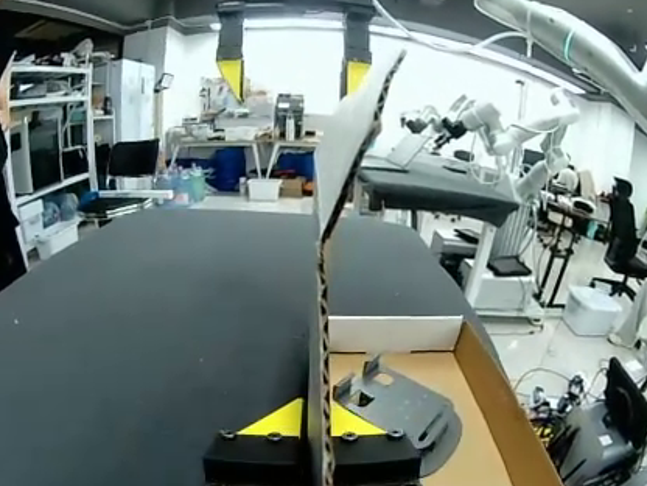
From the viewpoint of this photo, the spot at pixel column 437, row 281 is 44.9 cm away.
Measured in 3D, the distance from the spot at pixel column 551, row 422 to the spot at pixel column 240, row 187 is 421.8 cm.
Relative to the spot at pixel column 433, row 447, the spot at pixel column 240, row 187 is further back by 414.2 cm.
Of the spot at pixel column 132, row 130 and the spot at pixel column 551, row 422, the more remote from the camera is the spot at pixel column 132, row 130.
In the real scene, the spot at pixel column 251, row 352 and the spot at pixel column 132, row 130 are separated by 421.6 cm, point to point.
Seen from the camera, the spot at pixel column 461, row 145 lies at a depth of 403.0 cm.
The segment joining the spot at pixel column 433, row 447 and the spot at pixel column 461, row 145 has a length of 448.3 cm.
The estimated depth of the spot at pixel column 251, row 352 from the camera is 28.0 cm.
